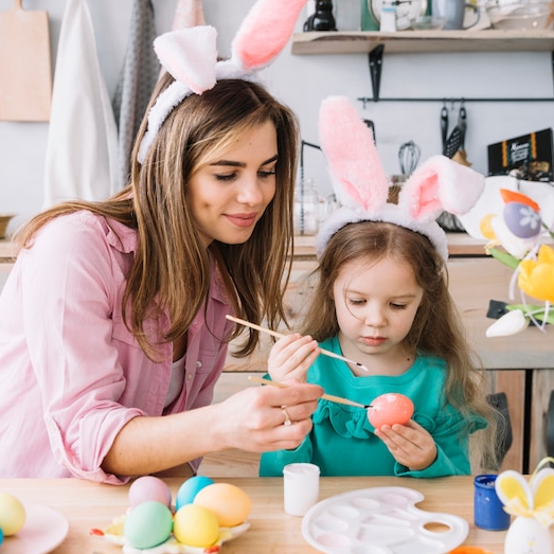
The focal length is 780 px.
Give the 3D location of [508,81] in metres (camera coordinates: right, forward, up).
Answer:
(0.87, 2.93, 0.73)

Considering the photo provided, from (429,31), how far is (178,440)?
6.44 feet

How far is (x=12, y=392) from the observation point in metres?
1.37

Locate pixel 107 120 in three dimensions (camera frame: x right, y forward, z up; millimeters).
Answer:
(-603, 2773, 557)

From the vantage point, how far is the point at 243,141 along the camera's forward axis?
52.6 inches

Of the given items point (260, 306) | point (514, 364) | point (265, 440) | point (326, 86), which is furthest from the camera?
point (326, 86)

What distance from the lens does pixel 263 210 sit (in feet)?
4.84

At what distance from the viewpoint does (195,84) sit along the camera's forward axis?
1296 mm

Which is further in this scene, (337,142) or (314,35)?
(314,35)

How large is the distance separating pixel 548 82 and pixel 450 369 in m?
1.77

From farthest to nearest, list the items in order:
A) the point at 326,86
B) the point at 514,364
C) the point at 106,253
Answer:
the point at 326,86, the point at 514,364, the point at 106,253

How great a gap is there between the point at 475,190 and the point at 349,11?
1.87 metres

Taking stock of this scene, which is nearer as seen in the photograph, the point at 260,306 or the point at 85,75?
the point at 260,306

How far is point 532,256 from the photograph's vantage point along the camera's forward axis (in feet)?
2.76

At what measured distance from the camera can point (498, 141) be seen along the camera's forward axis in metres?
2.94

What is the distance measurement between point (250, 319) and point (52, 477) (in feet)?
1.68

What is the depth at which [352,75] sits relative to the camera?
2.93 m

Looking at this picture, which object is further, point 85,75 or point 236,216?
point 85,75

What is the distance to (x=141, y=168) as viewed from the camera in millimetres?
1392

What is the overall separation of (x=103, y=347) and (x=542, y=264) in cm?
71

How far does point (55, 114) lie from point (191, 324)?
1.59 meters

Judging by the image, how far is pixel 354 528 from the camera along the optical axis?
99cm

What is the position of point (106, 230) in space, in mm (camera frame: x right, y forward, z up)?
(-298, 1358, 81)
